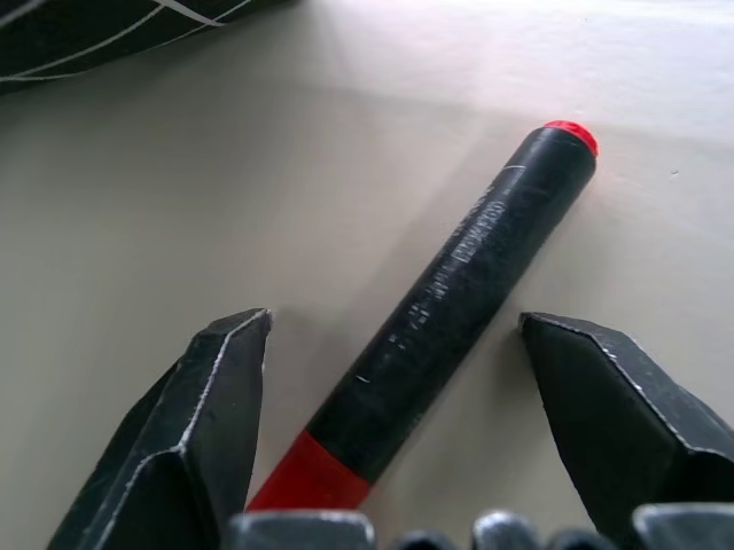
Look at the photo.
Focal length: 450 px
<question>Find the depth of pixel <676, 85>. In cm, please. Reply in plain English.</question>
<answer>The camera is 12.3 centimeters from pixel <676, 85>.</answer>
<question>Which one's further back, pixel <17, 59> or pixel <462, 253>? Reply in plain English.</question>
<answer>That's pixel <17, 59>.</answer>
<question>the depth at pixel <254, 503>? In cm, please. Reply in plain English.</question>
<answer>Somewhere near 9.0 centimeters.</answer>
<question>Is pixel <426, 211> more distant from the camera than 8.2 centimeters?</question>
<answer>yes</answer>
